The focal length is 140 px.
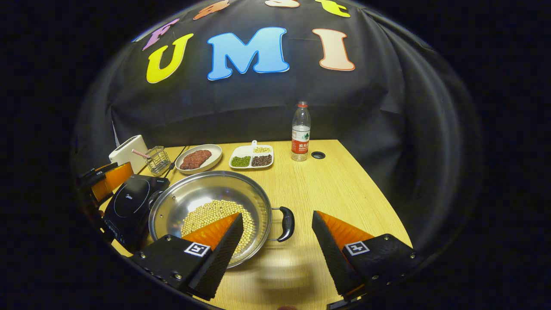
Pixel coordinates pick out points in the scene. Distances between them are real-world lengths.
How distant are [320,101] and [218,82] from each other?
438mm

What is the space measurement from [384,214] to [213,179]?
44.7 cm

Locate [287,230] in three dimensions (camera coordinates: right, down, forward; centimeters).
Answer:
(1.6, 12.4, 18.2)

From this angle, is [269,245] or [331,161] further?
[331,161]

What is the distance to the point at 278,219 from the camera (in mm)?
280

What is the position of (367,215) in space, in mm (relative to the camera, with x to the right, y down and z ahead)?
(214, 154, 248)

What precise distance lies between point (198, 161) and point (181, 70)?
504mm

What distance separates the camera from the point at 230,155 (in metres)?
0.542

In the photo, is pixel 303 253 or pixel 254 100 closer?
pixel 303 253

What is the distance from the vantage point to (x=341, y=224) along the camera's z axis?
0.104 m

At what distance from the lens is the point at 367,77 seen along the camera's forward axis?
41.5 centimetres

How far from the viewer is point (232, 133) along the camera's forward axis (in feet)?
1.990

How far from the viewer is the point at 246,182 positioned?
0.300 meters

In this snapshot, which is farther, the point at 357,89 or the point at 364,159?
the point at 364,159

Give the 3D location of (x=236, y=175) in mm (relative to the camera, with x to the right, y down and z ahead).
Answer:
(-94, 47, 316)

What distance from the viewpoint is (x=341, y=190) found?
1.105ft

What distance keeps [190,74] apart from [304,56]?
0.495 metres

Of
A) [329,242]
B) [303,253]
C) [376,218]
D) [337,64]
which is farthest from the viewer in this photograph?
[337,64]

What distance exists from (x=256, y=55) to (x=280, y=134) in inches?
16.06

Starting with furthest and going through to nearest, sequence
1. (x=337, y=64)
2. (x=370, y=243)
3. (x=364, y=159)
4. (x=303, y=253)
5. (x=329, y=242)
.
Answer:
(x=364, y=159)
(x=337, y=64)
(x=303, y=253)
(x=329, y=242)
(x=370, y=243)

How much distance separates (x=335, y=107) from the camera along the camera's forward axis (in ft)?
1.717

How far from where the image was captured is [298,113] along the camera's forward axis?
406 millimetres

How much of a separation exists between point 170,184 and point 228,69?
54.6cm
